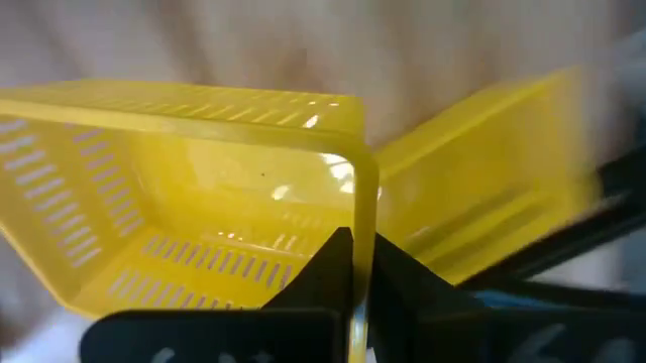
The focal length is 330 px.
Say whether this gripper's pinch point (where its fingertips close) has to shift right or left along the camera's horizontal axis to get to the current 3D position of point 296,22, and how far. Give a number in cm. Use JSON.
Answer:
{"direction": "left", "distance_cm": 3.0}

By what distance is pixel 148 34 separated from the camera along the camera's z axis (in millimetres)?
209

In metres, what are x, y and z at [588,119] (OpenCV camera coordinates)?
(0.239, -0.059, 0.293)

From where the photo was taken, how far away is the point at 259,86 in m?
0.23

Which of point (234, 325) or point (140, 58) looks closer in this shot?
point (234, 325)

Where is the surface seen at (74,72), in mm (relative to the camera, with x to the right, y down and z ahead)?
(-161, -72, 207)

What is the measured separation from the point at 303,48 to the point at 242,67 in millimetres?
45

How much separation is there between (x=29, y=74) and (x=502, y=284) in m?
0.35

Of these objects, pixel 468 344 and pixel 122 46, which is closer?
pixel 468 344

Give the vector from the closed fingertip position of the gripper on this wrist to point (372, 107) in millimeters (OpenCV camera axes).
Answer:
(27, -80, 149)

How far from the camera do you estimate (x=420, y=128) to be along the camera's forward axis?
0.884ft

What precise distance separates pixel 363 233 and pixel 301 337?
0.04m

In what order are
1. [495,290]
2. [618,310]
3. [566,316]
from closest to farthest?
[566,316]
[618,310]
[495,290]

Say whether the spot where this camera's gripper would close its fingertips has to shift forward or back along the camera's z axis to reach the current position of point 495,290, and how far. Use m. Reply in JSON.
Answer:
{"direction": "forward", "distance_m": 0.130}

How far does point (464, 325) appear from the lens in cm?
4.0

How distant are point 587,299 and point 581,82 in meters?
0.18

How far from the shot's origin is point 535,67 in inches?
10.90

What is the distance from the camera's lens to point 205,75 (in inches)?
8.82

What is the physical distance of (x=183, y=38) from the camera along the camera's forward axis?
0.702ft

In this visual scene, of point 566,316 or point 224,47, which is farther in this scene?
point 224,47

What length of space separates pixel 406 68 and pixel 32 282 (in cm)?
32.9

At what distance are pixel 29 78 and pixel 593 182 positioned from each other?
448 mm

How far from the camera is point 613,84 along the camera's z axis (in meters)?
0.28

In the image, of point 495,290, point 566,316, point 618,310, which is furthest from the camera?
point 495,290

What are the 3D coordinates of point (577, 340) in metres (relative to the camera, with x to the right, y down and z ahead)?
(0.028, 0.017, 0.036)

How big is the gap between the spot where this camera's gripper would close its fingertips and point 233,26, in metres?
0.18

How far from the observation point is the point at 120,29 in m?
0.20
